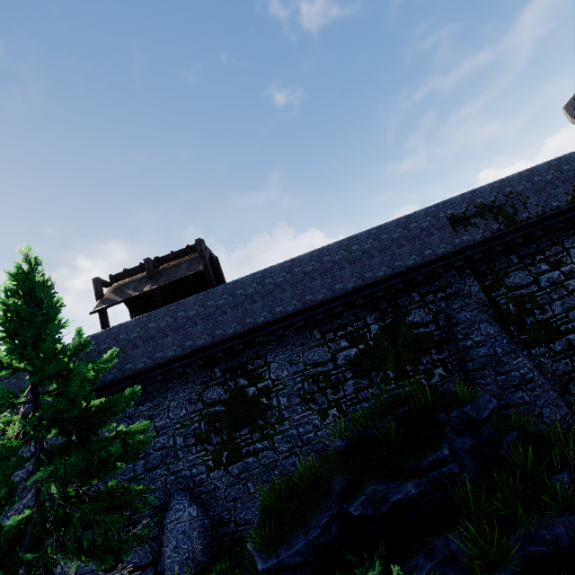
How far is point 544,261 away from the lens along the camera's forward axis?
13.4m

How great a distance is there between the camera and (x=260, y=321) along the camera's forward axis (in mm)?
13445

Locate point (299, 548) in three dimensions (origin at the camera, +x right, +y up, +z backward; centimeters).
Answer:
(28, -607, -668)

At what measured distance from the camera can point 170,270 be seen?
15.8m

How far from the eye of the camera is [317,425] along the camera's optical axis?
12586mm

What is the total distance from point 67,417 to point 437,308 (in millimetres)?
13822

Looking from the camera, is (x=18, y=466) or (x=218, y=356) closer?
(x=18, y=466)

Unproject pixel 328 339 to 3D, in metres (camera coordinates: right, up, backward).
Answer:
(1.91, -2.42, -13.45)

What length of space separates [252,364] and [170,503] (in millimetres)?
6606

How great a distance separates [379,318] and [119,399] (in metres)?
10.7

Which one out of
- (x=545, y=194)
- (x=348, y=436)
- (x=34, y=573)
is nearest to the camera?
(x=34, y=573)

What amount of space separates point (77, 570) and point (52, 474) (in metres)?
11.9

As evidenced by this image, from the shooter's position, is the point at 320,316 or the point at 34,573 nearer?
the point at 34,573

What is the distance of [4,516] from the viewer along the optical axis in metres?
12.8

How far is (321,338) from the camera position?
13.5 meters

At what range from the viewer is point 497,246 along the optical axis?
13.4 metres

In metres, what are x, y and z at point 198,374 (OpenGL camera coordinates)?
(-4.23, -4.10, -13.59)

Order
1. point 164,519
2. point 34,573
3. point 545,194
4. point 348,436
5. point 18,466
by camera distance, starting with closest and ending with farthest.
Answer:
1. point 34,573
2. point 18,466
3. point 348,436
4. point 164,519
5. point 545,194

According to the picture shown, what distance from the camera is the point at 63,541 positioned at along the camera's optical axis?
238 inches

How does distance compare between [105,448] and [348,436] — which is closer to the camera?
[105,448]

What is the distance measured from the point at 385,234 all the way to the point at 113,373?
47.6ft

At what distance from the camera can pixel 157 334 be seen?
13.7 meters

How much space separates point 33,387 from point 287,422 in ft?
30.3
